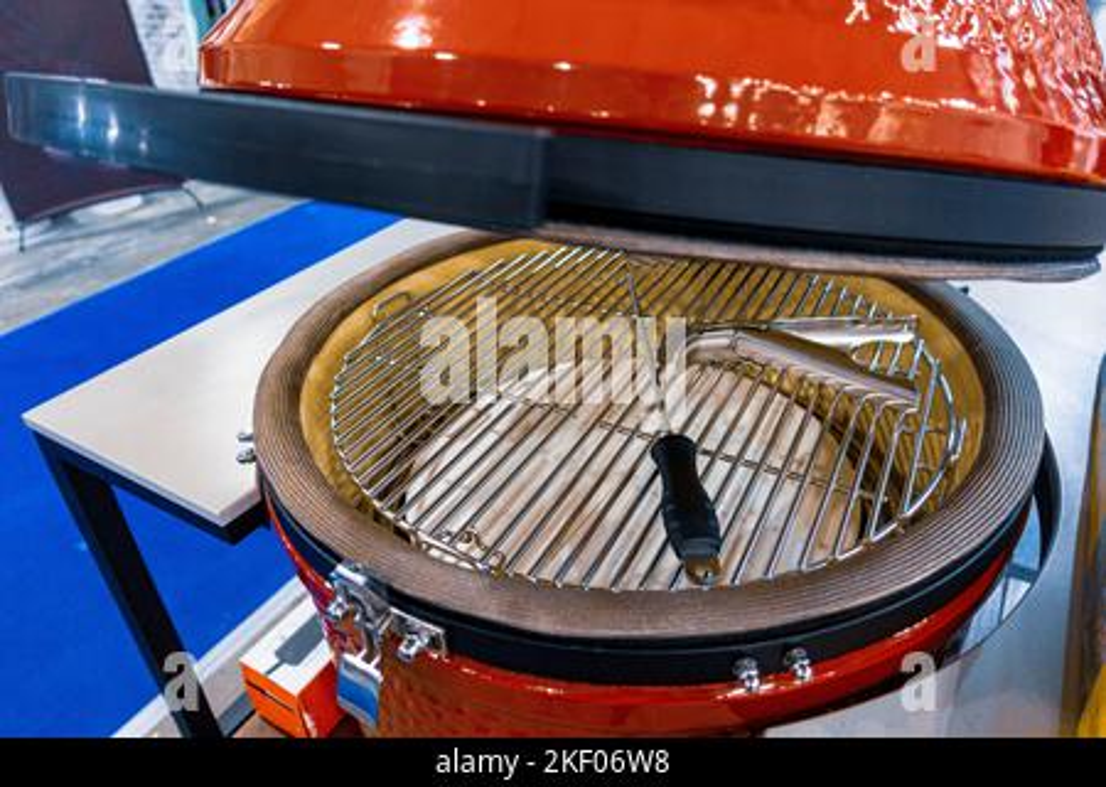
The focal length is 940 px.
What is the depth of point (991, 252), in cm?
55.0
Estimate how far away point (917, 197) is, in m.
0.514
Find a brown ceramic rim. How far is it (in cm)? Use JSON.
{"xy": [659, 608], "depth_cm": 61.5}
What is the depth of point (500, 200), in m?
0.423
